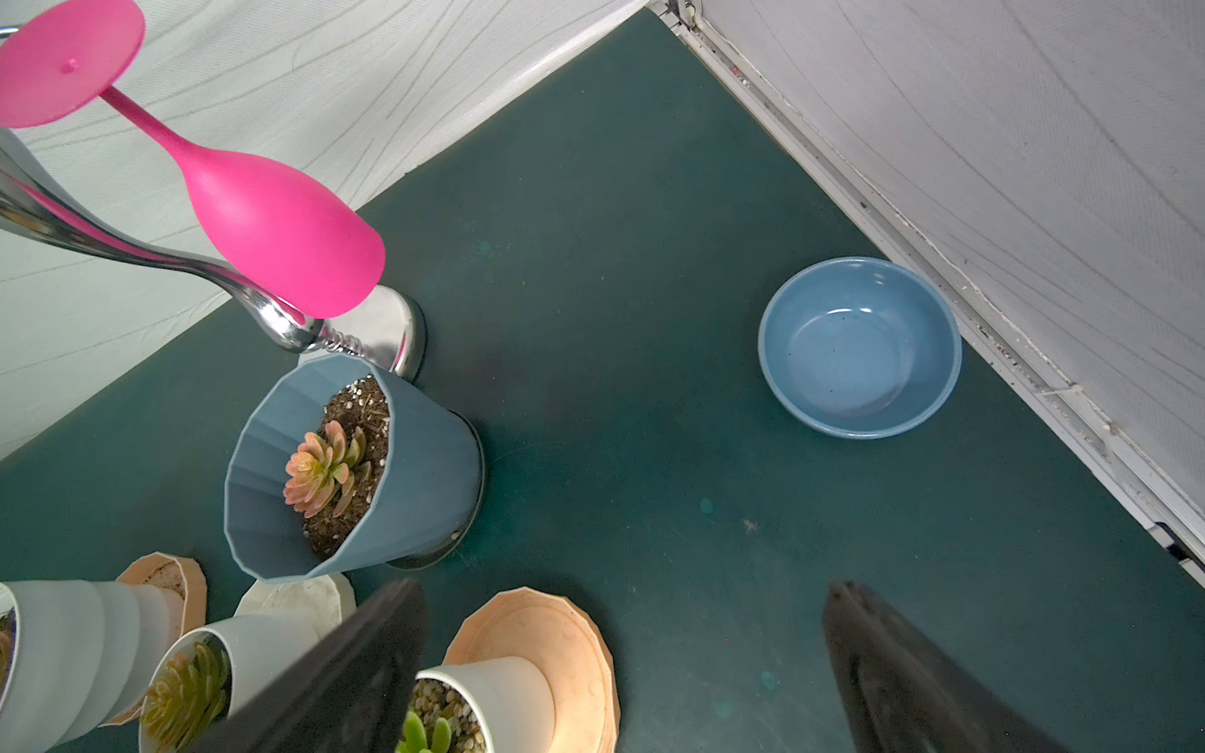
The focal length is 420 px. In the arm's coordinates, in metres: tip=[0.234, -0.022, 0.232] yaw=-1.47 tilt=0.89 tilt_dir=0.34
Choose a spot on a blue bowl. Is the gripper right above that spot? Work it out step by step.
Blue bowl: pixel (860, 343)
Going straight down, the gripper lands at: (708, 578)
Gap right in the picture ≈ 0.123 m
Gap up in the picture ≈ 0.148 m
Picture right, in the arm's axes = (cos(yaw), sin(yaw)) = (cos(-1.47), sin(-1.47)) = (0.101, -0.995)
Picture up, in the arm's axes = (-sin(yaw), cos(yaw)) = (0.995, 0.101)
Move = gap right * picture right + gap up * picture up = 0.123 * (0.101, -0.995) + 0.148 * (0.995, 0.101) = (0.160, -0.107) m
Target = tip + move = (0.234, -0.022) + (0.160, -0.107) = (0.394, -0.129) m
Length of the move = sqrt(0.160^2 + (-0.107)^2) = 0.192 m
Lined up (within 0.02 m)? 0.192 >= 0.02, so no
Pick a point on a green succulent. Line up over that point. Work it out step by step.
Green succulent: pixel (186, 701)
Going straight down, the gripper lands at: (708, 578)
Gap right in the picture ≈ -0.361 m
Gap up in the picture ≈ -0.077 m
Picture right, in the arm's axes = (cos(yaw), sin(yaw)) = (cos(-1.47), sin(-1.47)) = (0.101, -0.995)
Picture up, in the arm's axes = (-sin(yaw), cos(yaw)) = (0.995, 0.101)
Move = gap right * picture right + gap up * picture up = -0.361 * (0.101, -0.995) + (-0.077) * (0.995, 0.101) = (-0.113, 0.351) m
Target = tip + move = (0.234, -0.022) + (-0.113, 0.351) = (0.121, 0.329) m
Length of the move = sqrt((-0.113)^2 + 0.351^2) = 0.369 m
Lined up to begin with (within 0.02 m)? 0.369 >= 0.02, so no
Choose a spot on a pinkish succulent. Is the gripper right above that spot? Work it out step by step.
Pinkish succulent: pixel (324, 469)
Going straight down, the gripper lands at: (708, 578)
Gap right in the picture ≈ -0.246 m
Gap up in the picture ≈ 0.063 m
Picture right, in the arm's axes = (cos(yaw), sin(yaw)) = (cos(-1.47), sin(-1.47)) = (0.101, -0.995)
Picture up, in the arm's axes = (-sin(yaw), cos(yaw)) = (0.995, 0.101)
Move = gap right * picture right + gap up * picture up = -0.246 * (0.101, -0.995) + 0.063 * (0.995, 0.101) = (0.038, 0.251) m
Target = tip + move = (0.234, -0.022) + (0.038, 0.251) = (0.272, 0.229) m
Length of the move = sqrt(0.038^2 + 0.251^2) = 0.254 m
Lined up (within 0.02 m)? 0.254 >= 0.02, so no
